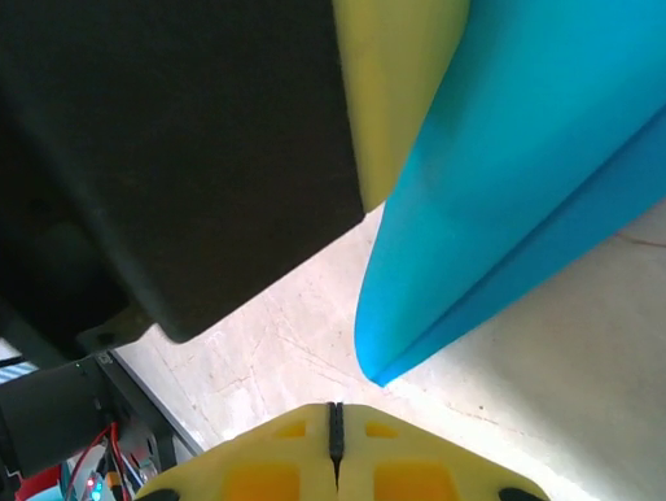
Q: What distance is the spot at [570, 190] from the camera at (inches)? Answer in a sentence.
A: From the lens, the spot at [570, 190] is about 3.1 in away.
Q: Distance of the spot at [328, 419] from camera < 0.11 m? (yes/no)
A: yes
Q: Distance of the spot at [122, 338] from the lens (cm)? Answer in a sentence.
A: Along the camera's viewing axis, the spot at [122, 338] is 8.1 cm out.
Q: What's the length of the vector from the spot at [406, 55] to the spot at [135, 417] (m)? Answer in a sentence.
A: Going straight from the spot at [406, 55] to the spot at [135, 417] covers 0.291 m.
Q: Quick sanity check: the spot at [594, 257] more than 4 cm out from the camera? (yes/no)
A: yes
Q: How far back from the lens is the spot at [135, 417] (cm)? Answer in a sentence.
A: The spot at [135, 417] is at a depth of 29.8 cm.
